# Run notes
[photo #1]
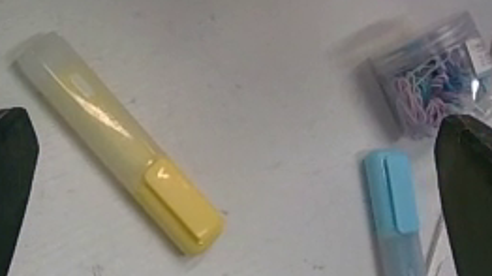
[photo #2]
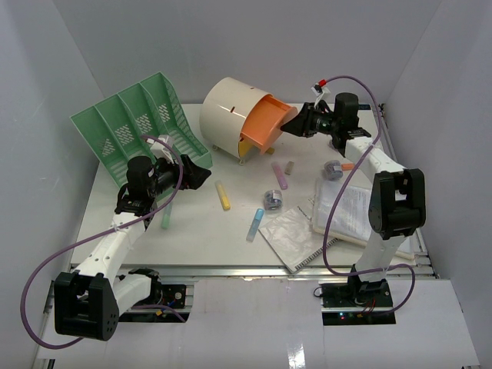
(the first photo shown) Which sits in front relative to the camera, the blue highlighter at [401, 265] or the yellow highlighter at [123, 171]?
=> The yellow highlighter.
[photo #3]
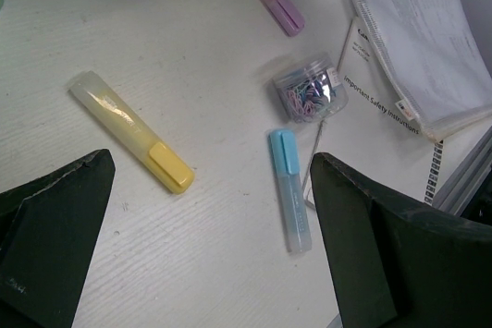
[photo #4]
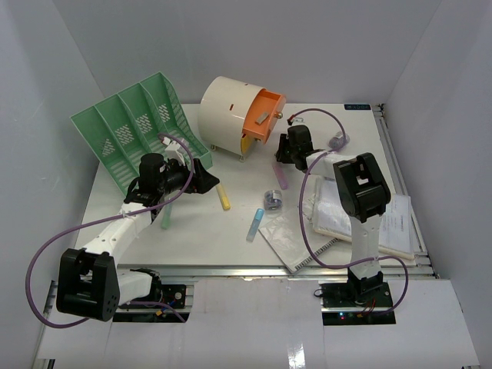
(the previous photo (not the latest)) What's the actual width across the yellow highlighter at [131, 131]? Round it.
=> Roughly 1 inch.
